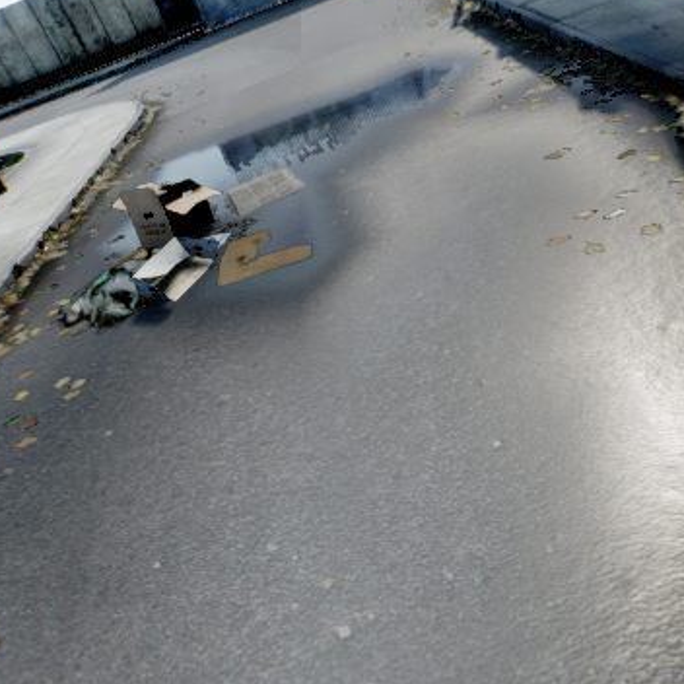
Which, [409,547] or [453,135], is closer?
[409,547]

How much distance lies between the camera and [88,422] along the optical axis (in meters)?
4.75

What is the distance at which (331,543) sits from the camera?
3.12 metres

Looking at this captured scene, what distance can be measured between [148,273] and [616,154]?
14.5 ft

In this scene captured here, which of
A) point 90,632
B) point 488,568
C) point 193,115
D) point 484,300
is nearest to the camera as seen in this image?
point 488,568

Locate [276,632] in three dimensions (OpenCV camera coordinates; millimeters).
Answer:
(-290, 1291, 2840)

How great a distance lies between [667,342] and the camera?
11.1 ft

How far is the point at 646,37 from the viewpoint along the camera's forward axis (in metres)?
6.76

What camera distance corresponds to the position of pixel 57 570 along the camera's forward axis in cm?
362

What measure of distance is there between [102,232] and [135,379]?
4.14 meters

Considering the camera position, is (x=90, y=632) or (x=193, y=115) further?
(x=193, y=115)

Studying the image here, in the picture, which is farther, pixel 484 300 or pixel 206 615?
pixel 484 300

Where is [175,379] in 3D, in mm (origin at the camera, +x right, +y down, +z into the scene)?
(-1276, 281, 4810)

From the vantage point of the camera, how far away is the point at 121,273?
700 centimetres

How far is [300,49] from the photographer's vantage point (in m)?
14.9

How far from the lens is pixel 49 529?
3.93 meters

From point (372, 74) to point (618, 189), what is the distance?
679 centimetres

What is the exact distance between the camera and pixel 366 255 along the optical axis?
537 cm

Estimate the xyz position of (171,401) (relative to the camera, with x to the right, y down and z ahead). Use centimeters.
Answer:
(-125, 42, 460)

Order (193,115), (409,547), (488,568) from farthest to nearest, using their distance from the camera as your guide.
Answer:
(193,115), (409,547), (488,568)

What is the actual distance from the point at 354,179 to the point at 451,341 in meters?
3.41

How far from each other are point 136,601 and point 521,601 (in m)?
1.92

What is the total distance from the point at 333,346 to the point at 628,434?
2.08m
